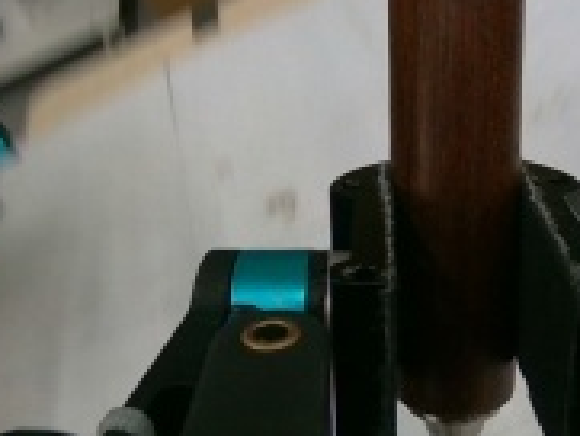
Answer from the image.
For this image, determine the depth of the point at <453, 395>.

9.7 cm

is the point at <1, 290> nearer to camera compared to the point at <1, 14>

yes

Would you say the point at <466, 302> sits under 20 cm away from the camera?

yes

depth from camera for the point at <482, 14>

8.7 cm

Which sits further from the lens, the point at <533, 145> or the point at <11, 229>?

the point at <11, 229>

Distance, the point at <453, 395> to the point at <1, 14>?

241.2 cm

